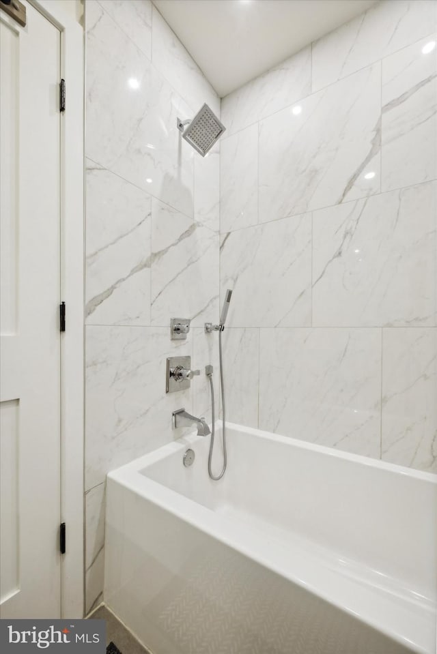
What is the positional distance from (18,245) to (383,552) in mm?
1790

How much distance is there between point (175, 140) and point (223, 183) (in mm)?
433

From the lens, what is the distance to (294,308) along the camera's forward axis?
1.50 m

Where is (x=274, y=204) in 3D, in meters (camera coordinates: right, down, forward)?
(0.31, -0.68, 1.57)

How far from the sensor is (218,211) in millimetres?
1798

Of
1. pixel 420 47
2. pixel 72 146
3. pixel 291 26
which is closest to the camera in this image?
pixel 72 146

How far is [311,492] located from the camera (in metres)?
1.36

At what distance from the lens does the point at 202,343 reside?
1639 mm

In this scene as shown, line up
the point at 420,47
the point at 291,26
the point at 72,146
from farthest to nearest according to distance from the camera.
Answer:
1. the point at 291,26
2. the point at 420,47
3. the point at 72,146

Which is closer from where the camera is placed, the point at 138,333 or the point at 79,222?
the point at 79,222

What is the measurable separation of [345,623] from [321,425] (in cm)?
85

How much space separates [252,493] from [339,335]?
0.98 meters

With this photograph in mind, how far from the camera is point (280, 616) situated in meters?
0.69

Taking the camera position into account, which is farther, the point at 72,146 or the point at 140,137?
the point at 140,137

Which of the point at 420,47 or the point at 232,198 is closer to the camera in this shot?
the point at 420,47

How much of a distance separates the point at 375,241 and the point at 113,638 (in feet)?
6.14

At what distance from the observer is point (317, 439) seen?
1423mm

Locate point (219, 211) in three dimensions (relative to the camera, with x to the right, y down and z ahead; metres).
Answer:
(0.01, -0.74, 1.80)

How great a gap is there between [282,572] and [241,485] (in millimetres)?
934

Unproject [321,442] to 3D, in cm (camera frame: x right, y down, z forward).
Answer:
(52, 58, 141)

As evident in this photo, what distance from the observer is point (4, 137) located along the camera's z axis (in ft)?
2.75

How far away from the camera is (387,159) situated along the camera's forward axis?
48.9 inches

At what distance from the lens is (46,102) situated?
93 centimetres
